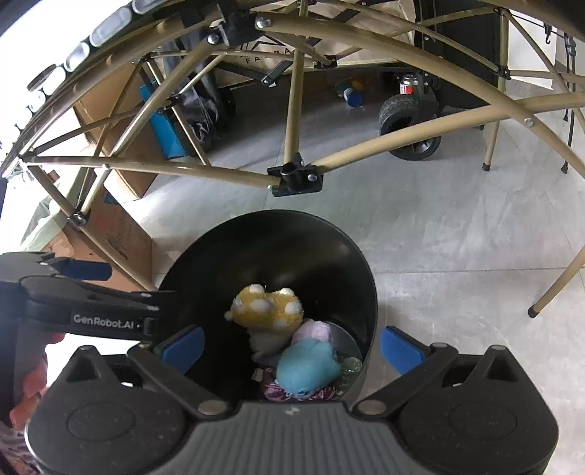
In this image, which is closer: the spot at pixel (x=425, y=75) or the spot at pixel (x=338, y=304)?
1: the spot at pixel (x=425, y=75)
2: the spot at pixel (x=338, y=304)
2

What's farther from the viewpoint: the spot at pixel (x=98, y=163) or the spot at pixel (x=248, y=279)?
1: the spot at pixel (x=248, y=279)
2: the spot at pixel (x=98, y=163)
1

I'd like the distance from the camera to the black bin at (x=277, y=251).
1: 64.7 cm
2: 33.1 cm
2

